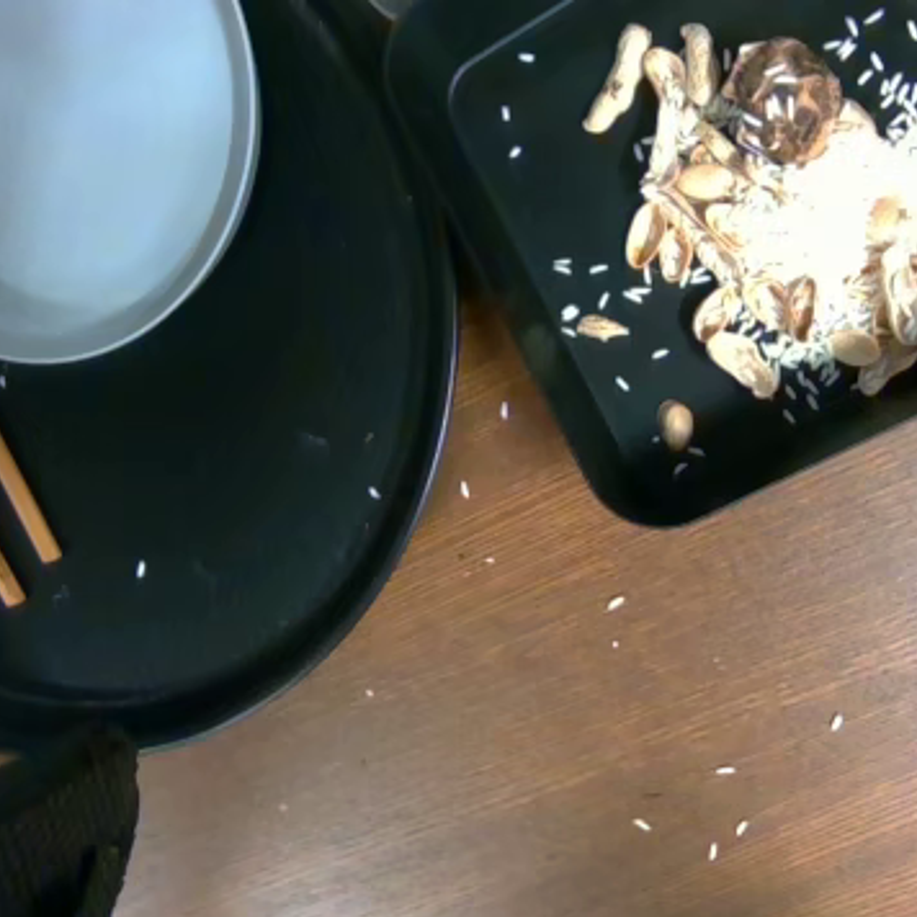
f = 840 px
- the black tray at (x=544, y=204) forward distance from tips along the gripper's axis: 9.4 inches
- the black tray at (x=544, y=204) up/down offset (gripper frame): up by 1.2 inches
